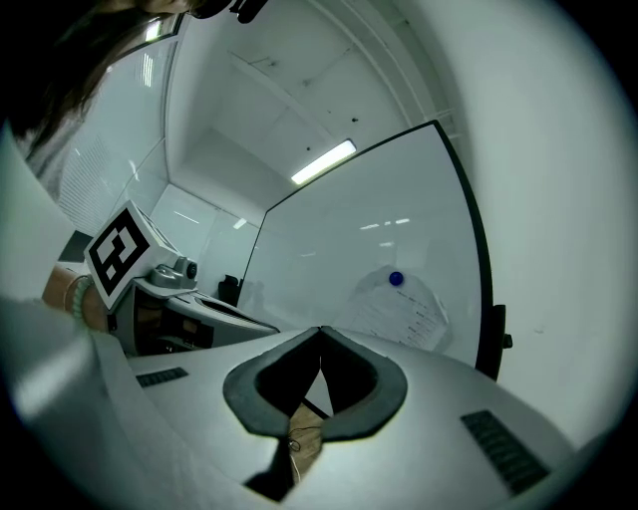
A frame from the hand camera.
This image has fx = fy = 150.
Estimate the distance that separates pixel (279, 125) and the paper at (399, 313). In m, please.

approx. 2.612 meters

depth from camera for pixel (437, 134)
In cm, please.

approx. 31.9 centimeters

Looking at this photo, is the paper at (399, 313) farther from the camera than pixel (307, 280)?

nope

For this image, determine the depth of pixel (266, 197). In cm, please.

approx. 267.8 centimeters

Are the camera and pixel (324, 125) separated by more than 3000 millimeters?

nope

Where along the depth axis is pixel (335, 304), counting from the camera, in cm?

approx. 39.2 centimeters

